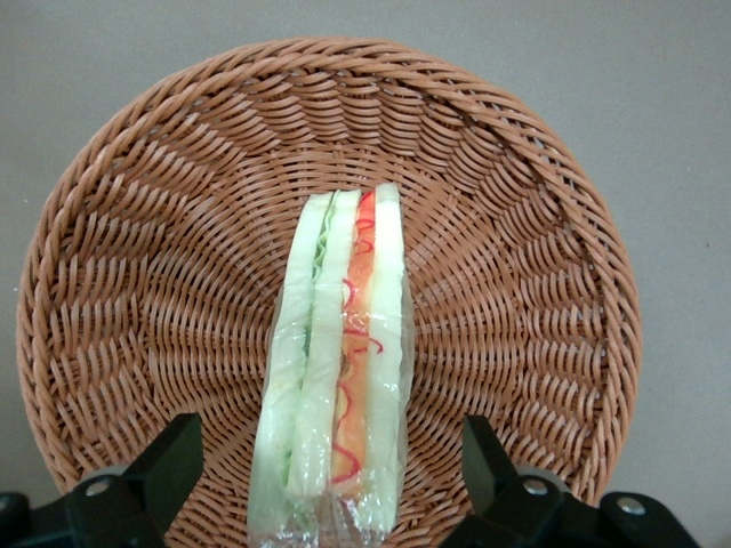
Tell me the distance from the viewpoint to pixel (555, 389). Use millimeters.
229 mm
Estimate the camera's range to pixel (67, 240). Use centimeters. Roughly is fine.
21 cm
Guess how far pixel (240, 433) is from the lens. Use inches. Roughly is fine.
10 in
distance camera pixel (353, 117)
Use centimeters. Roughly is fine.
22 cm
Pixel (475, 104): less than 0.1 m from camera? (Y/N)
N
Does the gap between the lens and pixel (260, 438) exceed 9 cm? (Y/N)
Y
